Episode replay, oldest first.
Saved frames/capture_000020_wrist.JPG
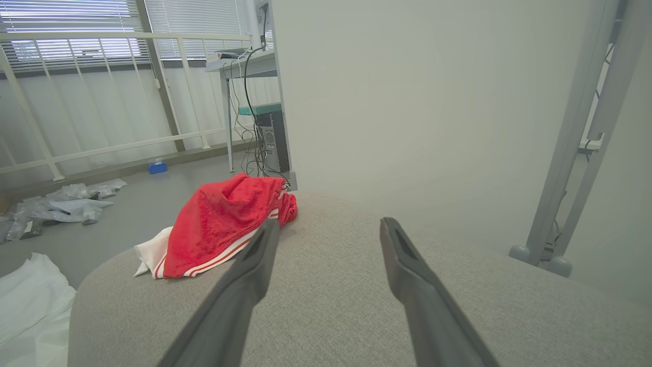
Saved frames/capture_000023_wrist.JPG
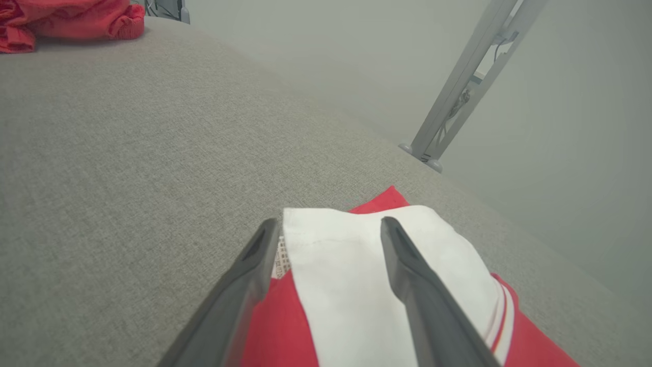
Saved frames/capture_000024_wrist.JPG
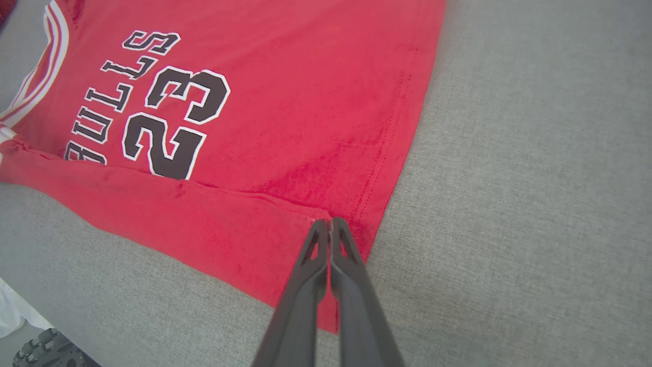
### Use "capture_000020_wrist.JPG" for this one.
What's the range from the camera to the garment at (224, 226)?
About 34.8 centimetres

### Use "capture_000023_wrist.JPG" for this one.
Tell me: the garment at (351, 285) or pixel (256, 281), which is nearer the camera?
Pixel (256, 281)

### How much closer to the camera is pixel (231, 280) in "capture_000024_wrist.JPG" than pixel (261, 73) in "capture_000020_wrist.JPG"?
108.8 centimetres

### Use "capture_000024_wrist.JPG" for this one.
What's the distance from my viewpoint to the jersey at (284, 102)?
About 17.1 centimetres

